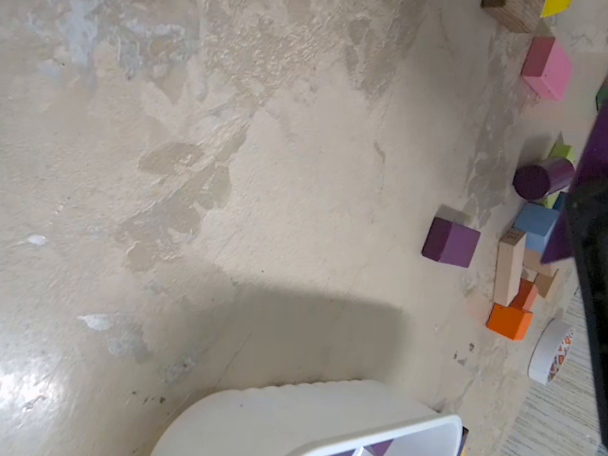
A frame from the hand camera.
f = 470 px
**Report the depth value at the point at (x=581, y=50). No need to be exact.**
48 cm.

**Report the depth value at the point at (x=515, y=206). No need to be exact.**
48 cm.

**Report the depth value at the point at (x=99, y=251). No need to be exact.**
17 cm.

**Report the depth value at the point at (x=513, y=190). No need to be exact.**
46 cm.

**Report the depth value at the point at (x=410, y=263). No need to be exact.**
36 cm.

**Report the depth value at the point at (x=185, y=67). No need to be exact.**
17 cm.

